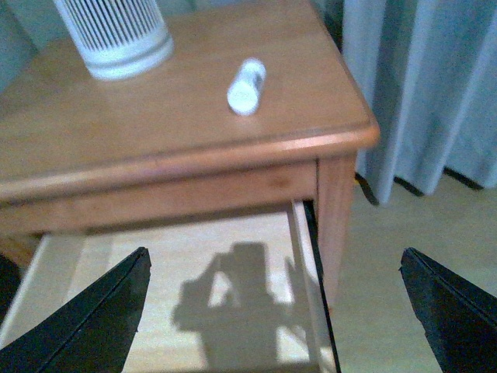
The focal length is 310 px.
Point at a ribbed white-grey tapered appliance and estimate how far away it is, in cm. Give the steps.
Position in the image: (114, 35)
Edge pixels: (72, 40), (172, 40)
Size in pixels = 172 - 72 = 100 px
Real size: about 12.7 cm
Depth = focal length * real size / size in pixels = 310 * 12.7 / 100 = 39.4 cm
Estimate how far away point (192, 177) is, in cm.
31.3
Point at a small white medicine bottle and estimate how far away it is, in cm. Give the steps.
Position in the image: (246, 86)
Edge pixels: (232, 83), (261, 90)
Size in pixels = sqrt((261 - 232)^2 + (90 - 83)^2) = 30 px
Real size: about 2.9 cm
Depth = focal length * real size / size in pixels = 310 * 2.9 / 30 = 30.0 cm
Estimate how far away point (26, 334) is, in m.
0.065
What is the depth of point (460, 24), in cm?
54.4
